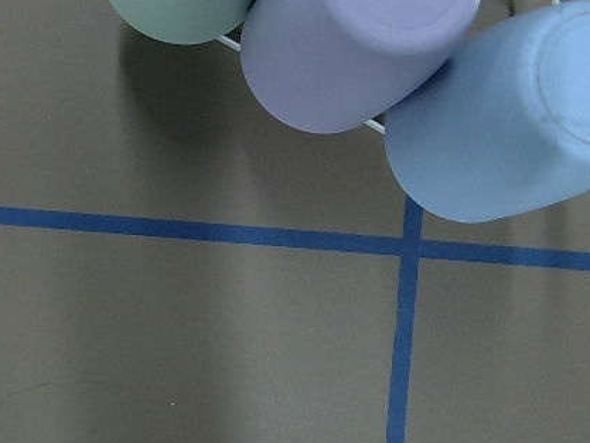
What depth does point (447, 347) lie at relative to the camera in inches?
14.72

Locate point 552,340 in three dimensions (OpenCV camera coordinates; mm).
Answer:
(140, 64, 376)

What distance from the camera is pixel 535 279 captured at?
1.226 feet

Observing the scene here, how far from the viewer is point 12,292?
35.9 cm

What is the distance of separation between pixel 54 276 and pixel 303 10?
0.226m

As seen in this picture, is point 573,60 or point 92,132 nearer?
point 573,60

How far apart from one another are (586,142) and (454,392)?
0.679 feet

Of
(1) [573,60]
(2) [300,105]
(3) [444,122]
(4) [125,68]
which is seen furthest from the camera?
(4) [125,68]

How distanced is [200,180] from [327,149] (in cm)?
7.3

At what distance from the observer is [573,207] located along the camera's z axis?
372 mm

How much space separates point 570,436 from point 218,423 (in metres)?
0.193

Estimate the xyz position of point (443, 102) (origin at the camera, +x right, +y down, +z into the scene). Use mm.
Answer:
(55, -44, 246)

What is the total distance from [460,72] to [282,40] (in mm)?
65

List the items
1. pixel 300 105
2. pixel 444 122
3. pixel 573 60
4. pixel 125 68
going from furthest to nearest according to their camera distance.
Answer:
pixel 125 68 → pixel 300 105 → pixel 444 122 → pixel 573 60

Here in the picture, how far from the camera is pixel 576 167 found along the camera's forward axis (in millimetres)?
210

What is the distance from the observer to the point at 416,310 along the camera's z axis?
1.220ft

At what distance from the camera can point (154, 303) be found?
14.33 inches

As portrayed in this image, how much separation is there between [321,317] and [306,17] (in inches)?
7.78

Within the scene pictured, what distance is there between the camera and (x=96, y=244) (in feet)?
1.181

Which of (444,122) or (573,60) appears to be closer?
(573,60)

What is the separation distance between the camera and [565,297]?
375mm

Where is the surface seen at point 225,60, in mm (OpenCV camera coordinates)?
(-38, -90, 356)

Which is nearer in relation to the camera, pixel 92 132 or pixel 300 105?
pixel 300 105
